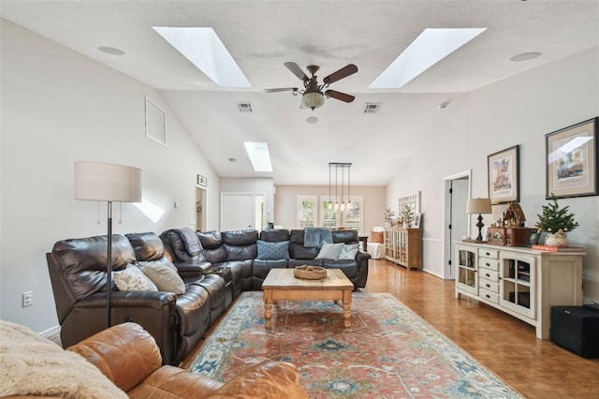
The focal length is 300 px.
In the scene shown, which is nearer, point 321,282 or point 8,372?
point 8,372

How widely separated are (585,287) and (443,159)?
3315 millimetres

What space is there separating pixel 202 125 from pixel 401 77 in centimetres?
409

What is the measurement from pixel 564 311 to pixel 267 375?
3179 mm

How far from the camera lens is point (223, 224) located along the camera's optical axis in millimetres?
9055

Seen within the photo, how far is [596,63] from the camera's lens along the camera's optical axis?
304cm

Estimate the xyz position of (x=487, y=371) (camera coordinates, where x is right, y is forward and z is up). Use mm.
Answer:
(1465, 2375, -1341)

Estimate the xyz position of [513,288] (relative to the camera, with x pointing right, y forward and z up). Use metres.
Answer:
(2.44, 3.47, -1.02)

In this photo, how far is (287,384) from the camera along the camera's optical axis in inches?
41.0

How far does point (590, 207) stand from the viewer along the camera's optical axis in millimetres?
3078

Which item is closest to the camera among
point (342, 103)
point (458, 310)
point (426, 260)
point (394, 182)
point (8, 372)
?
point (8, 372)

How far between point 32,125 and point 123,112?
1.42m

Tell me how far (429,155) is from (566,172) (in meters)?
3.34

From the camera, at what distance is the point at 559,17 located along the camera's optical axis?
2.56 metres

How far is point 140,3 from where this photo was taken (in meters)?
2.40

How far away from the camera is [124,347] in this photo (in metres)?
1.41

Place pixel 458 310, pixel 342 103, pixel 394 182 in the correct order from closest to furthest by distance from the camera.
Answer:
pixel 458 310, pixel 342 103, pixel 394 182

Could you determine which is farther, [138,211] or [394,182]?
[394,182]

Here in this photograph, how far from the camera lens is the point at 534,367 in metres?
2.46

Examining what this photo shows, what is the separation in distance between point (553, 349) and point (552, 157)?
6.77ft

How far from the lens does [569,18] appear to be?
2578mm

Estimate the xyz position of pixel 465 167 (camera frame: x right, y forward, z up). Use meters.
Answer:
(2.88, 5.27, 0.56)

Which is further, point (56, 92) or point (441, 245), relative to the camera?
point (441, 245)
